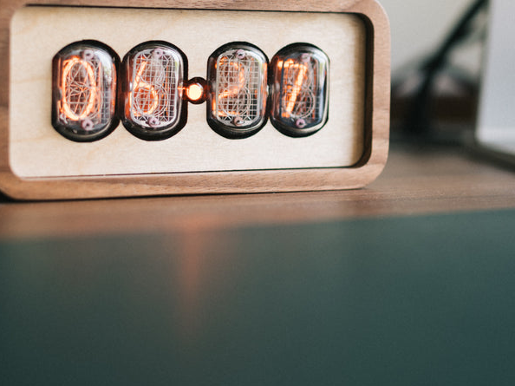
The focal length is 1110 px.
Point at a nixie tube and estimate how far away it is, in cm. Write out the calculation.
Location: (83, 90)
Endpoints: (81, 140), (86, 41)
Apparent span = √((86 − 81)² + (140 − 41)²) = 99 px
Physical span ≈ 3.1 cm
Distance = focal length × physical span / apparent span = 1110 × 3.1 / 99 = 34.8 cm
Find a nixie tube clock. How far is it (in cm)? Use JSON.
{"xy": [165, 88], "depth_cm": 35.4}
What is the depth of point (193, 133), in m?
0.357
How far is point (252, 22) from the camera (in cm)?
36.3
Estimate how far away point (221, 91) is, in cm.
36.0
